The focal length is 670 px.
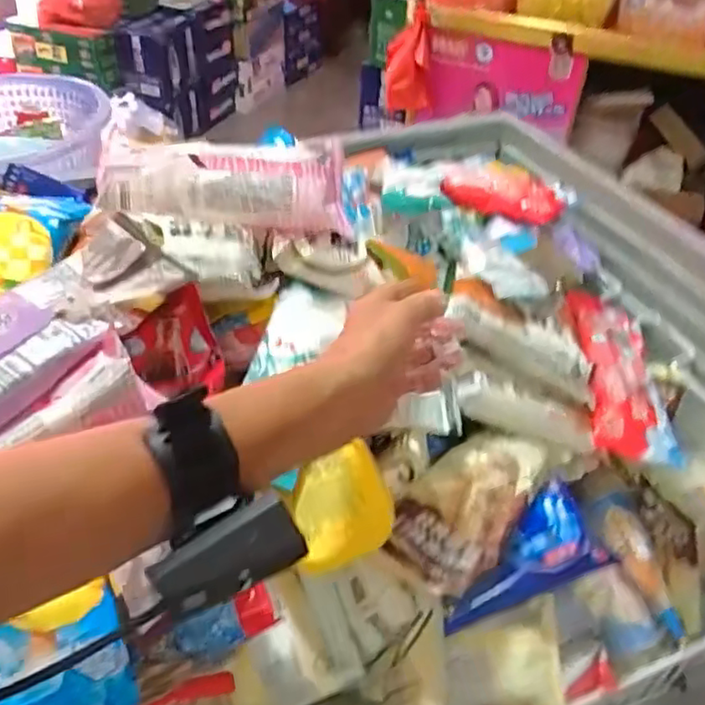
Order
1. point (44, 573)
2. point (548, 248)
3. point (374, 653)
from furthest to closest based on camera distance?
point (548, 248)
point (374, 653)
point (44, 573)

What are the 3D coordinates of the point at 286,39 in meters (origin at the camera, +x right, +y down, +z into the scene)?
(-0.263, -1.251, 2.673)

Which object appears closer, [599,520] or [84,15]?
[599,520]

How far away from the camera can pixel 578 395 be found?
0.55m

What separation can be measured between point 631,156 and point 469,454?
5.603 feet

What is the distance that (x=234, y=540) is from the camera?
1.005ft

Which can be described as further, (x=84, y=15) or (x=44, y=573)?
(x=84, y=15)

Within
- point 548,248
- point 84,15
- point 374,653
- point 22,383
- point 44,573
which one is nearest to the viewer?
point 44,573

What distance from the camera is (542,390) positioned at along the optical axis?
0.55m

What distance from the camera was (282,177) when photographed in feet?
1.67

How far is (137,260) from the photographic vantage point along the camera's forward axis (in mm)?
455

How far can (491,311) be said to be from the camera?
0.55m

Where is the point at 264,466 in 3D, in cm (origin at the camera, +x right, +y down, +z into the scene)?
(-4.5, 5.9, 34.3)

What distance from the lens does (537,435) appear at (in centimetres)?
54.6

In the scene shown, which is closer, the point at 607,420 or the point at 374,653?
the point at 374,653

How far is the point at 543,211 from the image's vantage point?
0.63 m

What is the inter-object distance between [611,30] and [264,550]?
174.9 centimetres

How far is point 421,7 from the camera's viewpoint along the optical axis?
1828mm

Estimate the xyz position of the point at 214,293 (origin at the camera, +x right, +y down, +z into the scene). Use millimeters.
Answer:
(-100, -43, 484)

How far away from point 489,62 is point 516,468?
5.186 feet

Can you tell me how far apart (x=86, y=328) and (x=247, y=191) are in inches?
6.71

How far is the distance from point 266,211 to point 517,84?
152.6cm

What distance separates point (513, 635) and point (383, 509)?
0.14 m
